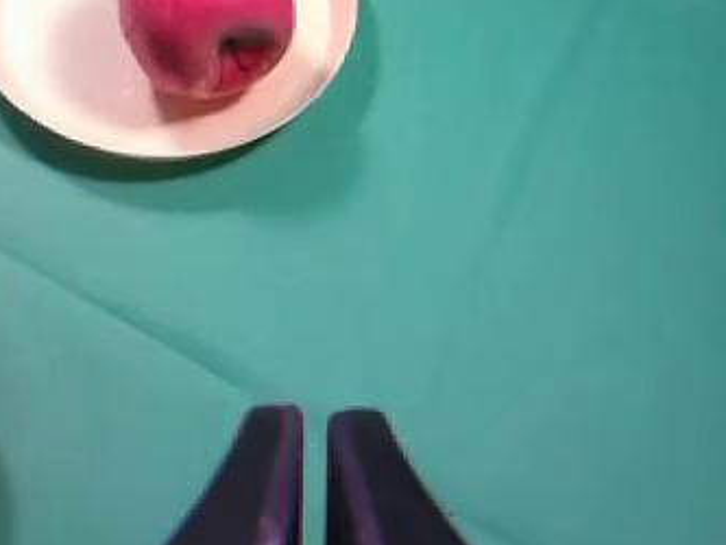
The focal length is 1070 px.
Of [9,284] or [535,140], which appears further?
[535,140]

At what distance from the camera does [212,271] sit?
0.47 m

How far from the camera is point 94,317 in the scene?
1.474 ft

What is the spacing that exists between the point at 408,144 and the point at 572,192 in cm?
7.9

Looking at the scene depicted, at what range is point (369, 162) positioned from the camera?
1.634ft

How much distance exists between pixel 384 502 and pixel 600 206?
42.8 cm

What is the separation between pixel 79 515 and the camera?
0.42 m

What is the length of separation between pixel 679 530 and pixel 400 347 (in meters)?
0.13

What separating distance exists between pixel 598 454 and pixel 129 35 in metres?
0.26

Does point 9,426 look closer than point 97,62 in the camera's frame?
Yes

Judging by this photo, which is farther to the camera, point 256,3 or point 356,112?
point 356,112

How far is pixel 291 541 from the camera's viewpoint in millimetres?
98

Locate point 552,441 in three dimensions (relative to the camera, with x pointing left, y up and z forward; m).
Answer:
(-0.078, -0.070, 0.460)

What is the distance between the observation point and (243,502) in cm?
9.5

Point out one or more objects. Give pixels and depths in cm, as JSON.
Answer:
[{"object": "apple", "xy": [206, 5], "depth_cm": 42.3}]

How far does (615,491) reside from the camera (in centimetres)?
45.6

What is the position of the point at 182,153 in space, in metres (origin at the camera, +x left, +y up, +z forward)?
(0.080, 0.052, 0.468)

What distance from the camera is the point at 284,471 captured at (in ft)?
0.33
